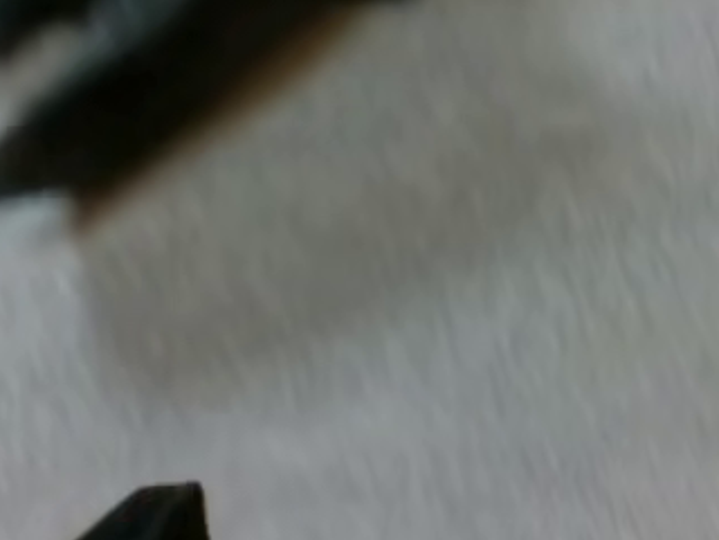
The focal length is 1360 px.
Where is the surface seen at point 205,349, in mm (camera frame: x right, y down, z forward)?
(-39, 20, 356)

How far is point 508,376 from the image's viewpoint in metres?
0.325

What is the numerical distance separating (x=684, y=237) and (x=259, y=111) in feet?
0.438

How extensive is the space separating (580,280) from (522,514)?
0.065 m

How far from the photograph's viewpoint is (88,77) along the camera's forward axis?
375mm

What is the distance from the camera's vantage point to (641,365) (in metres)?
0.316

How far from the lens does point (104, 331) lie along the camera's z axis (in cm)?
36.9

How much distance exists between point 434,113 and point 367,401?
9.3 centimetres

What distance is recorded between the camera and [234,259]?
37.1 cm

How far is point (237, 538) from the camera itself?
319 mm

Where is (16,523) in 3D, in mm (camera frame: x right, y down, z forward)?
(-81, 61, 340)

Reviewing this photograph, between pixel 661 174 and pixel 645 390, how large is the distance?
2.56 inches

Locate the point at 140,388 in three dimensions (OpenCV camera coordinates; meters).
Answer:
(-0.055, 0.030, 0.354)

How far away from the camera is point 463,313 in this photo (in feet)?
1.114

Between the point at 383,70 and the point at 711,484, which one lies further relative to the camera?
the point at 383,70

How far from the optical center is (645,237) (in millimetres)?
338

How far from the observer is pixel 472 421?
0.320m

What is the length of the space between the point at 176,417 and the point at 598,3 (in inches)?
6.58

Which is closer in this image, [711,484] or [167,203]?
[711,484]

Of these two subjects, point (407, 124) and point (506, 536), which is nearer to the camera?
point (506, 536)
